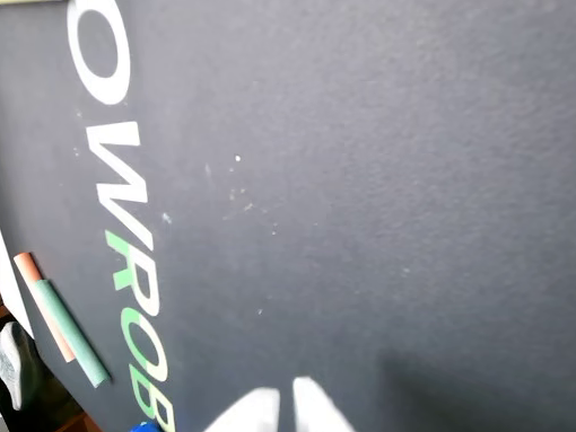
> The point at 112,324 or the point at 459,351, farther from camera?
The point at 112,324.
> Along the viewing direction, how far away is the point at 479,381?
Around 3 inches.
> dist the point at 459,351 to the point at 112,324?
Around 7 inches.
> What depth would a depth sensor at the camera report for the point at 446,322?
Around 3 inches.
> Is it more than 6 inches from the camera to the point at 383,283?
No.
